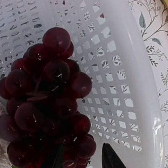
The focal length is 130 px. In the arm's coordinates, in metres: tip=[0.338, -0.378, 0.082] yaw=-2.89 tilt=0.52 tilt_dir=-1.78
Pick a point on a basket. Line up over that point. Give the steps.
Basket: at (131, 66)
Where the gripper would land: (82, 148)
Gap right in the image ≈ 0.026 m
Gap up in the image ≈ 0.059 m
Image right, in the arm's axes = (cos(yaw), sin(yaw)) = (cos(-2.89), sin(-2.89)) = (-0.969, -0.249)
Image up, in the arm's axes = (-sin(yaw), cos(yaw)) = (0.249, -0.969)
Move = gap right * image right + gap up * image up = 0.026 * (-0.969, -0.249) + 0.059 * (0.249, -0.969) = (-0.011, -0.064) m
New position = tip + move = (0.338, -0.378) + (-0.011, -0.064) = (0.327, -0.442) m
Distance to move = sqrt((-0.011)^2 + (-0.064)^2) = 0.065 m
Lined up already (within 0.02 m)? 0.065 >= 0.02, so no
